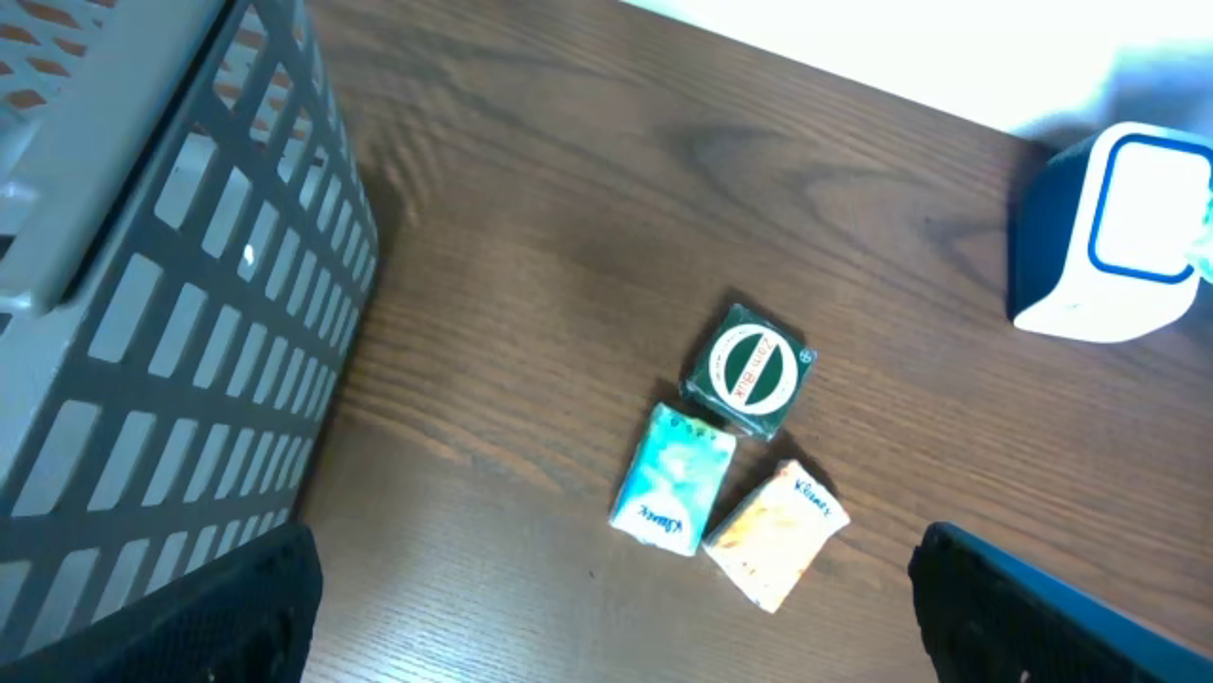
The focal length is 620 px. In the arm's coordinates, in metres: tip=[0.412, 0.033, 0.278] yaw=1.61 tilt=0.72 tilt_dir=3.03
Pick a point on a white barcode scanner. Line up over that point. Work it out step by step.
White barcode scanner: pixel (1109, 234)
Spot straight below the gripper: (548, 518)
Offset right in the picture ≈ 0.333 m
Offset up in the picture ≈ 0.168 m
Picture right, in the arm's axes = (cos(yaw), sin(yaw)) = (cos(1.61), sin(1.61)) = (-0.039, 0.999)
Picture up, in the arm's axes = (-sin(yaw), cos(yaw)) = (-0.999, -0.039)
Move = offset right * picture right + offset up * picture up = 0.333 * (-0.039, 0.999) + 0.168 * (-0.999, -0.039) = (-0.181, 0.326) m
New position = tip + move = (0.412, 0.033) + (-0.181, 0.326) = (0.231, 0.359) m
Length of the move = sqrt((-0.181)^2 + 0.326^2) = 0.373 m
Already lined up (within 0.02 m)? 0.373 >= 0.02, so no
